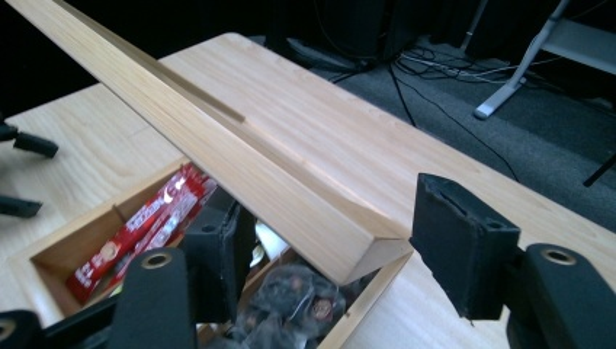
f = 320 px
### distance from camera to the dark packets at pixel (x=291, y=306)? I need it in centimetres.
23.9 cm, roughly.

